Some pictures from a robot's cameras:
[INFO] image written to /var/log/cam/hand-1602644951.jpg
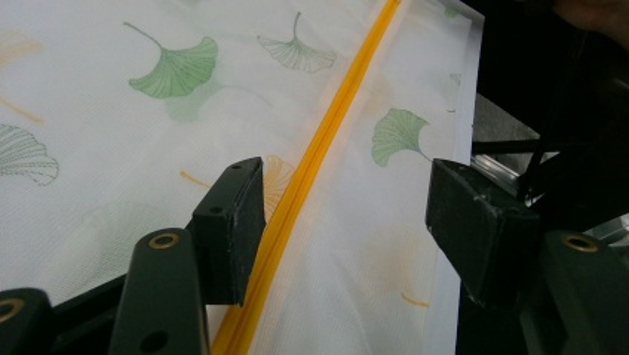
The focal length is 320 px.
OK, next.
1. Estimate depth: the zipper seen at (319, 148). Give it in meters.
Roughly 0.187 m from the viewpoint.
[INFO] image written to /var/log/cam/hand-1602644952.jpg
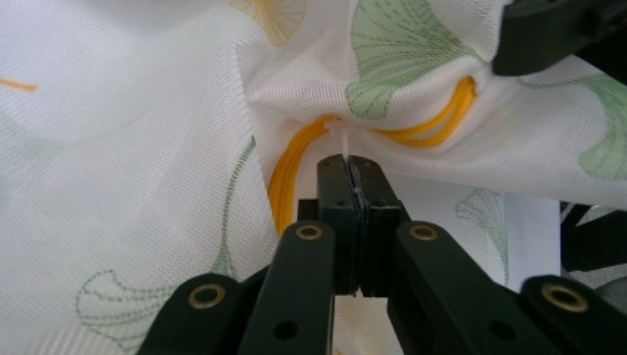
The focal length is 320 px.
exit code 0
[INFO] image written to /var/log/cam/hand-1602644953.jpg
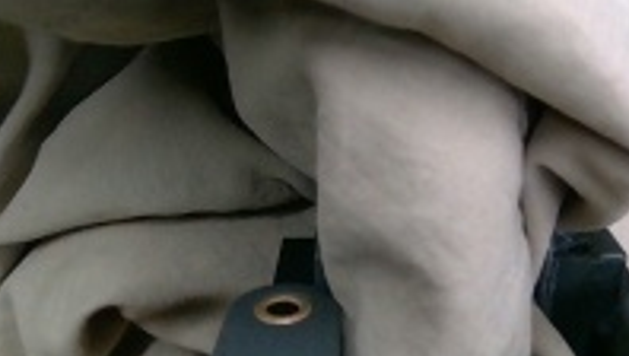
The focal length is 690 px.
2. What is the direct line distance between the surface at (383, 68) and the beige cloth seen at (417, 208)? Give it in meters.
Estimated: 0.015 m.
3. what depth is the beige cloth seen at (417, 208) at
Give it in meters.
Its depth is about 0.069 m.
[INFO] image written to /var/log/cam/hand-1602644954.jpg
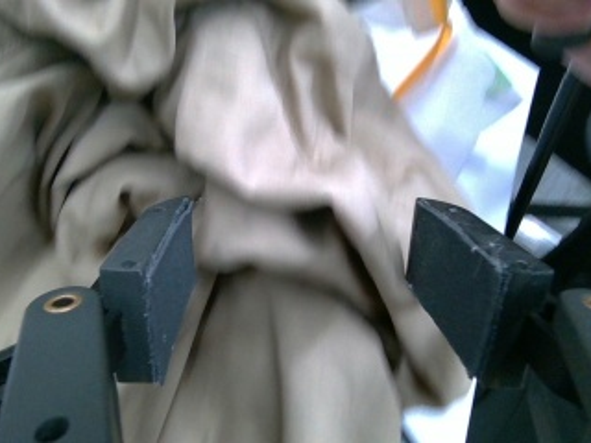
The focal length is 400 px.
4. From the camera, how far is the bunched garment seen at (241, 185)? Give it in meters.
0.101 m from the camera.
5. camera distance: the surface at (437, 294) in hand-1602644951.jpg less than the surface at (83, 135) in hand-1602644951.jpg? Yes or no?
No.
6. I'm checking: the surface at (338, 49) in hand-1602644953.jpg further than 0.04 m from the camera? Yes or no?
Yes.
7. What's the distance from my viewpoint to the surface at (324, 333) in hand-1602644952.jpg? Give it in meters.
Depth: 0.048 m.
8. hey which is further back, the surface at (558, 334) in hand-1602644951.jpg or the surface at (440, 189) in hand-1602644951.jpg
My answer is the surface at (440, 189) in hand-1602644951.jpg.
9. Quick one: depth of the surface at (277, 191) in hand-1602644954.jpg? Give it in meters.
The depth is 0.102 m.
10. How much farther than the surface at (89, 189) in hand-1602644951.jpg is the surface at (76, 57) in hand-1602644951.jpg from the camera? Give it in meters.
0.029 m, approximately.
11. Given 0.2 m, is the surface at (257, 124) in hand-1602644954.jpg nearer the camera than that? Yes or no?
Yes.
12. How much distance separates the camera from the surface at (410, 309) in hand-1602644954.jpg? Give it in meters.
Maybe 0.108 m.
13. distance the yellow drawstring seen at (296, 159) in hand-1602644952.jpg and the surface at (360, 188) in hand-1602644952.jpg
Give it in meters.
I'd say 0.041 m.
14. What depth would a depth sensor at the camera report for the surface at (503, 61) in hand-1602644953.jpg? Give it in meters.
That's 0.070 m.
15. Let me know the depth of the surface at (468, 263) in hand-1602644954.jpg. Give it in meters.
That's 0.082 m.
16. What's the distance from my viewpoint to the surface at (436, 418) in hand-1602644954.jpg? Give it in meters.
The camera is 0.203 m from the surface at (436, 418) in hand-1602644954.jpg.
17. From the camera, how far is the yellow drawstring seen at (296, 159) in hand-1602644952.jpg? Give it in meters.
0.125 m.
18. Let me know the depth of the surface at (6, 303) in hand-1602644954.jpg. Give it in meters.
0.142 m from the camera.
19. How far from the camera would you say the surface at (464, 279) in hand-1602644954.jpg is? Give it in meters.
0.083 m or so.
